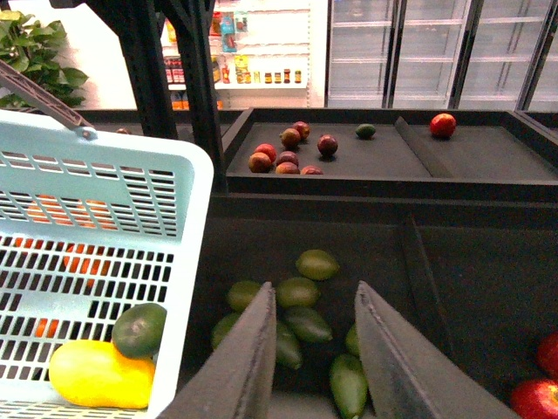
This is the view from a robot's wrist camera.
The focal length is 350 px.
* **sensor-to-divider at <419, 270> distance:** 716mm
* **depth order the surface at <10, 321> vs the surface at <57, 357> - farther:** The surface at <10, 321>
* **the surface at <293, 150> depth beyond the surface at <316, 323>:** 735mm
* **depth of the surface at <41, 218>:** 462mm
* **the surface at <27, 239> depth value:** 473mm
* **the surface at <473, 357> depth value:** 573mm
* **the surface at <10, 321> to the divider at <419, 270> dist:** 690mm
